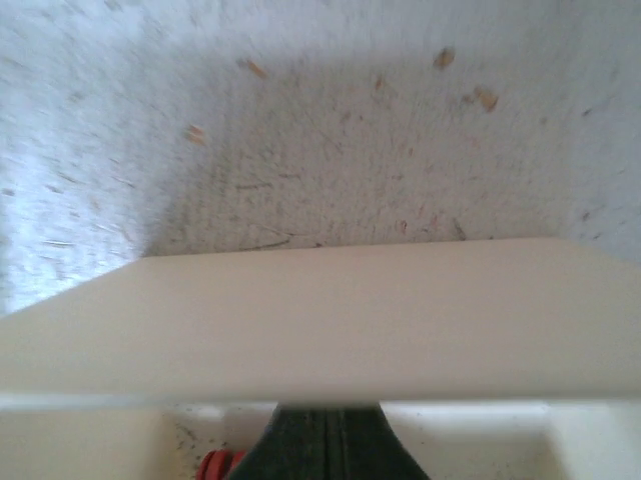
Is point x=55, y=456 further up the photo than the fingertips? No.
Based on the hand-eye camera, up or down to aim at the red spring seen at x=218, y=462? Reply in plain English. Move down in the image.
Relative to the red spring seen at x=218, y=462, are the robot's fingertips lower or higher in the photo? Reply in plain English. The robot's fingertips are higher in the photo.
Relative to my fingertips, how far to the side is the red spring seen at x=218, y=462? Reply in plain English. Approximately 3.2 centimetres to the left.
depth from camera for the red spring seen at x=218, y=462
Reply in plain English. Its depth is about 12.2 centimetres.
